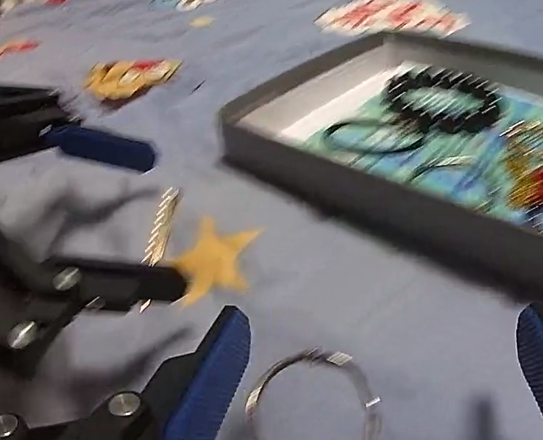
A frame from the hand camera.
(1) Report the depth value at the point at column 169, row 431.
Solution: about 7.1 cm
(2) Let me know how far beyond the point at column 414, row 358 the point at column 69, row 388 sits along the viewing direction.
Solution: about 2.6 cm
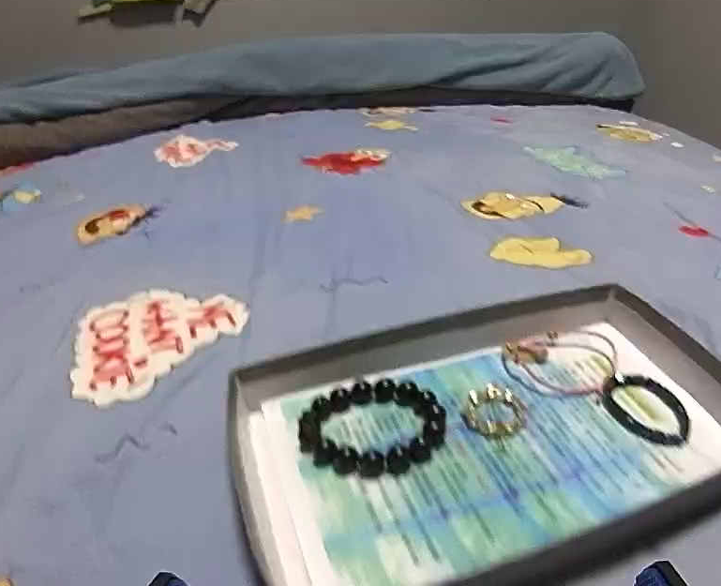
(3) Report the depth value at the point at column 314, row 369.
Solution: about 37.3 cm
(4) Let me know how far beyond the point at column 33, row 171 the point at column 645, row 37 sits along the viewing direction.
Solution: about 121.0 cm
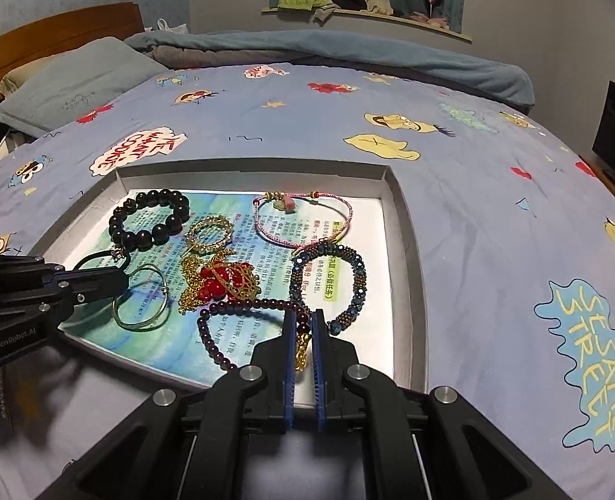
(5) Report the depth value at the point at column 285, row 186.
Solution: about 24.4 cm
(6) Let me know how far beyond the point at column 120, row 385 the point at column 367, row 21 sits along the viewing direction.
Solution: about 140.4 cm
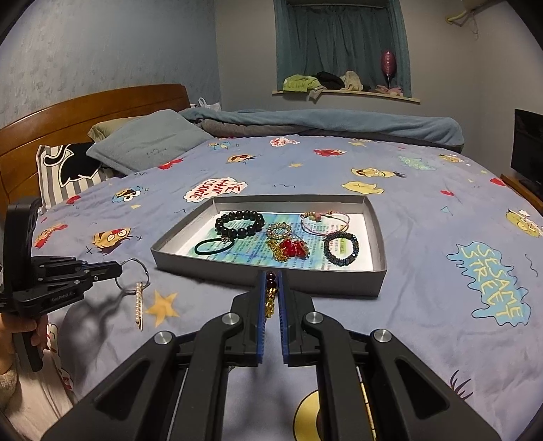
(7) Report the depth value at the point at column 282, row 110.
Solution: about 220.4 cm
